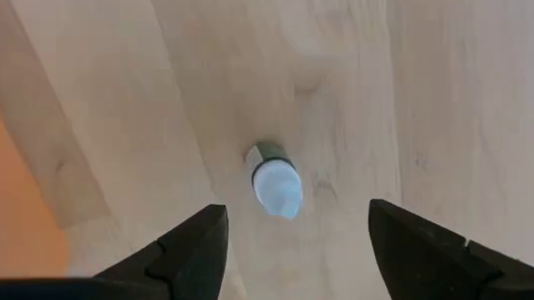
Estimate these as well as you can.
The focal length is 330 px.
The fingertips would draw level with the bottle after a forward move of 0.5 inches.
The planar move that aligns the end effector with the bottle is 0.3 inches left and 0.2 inches up.
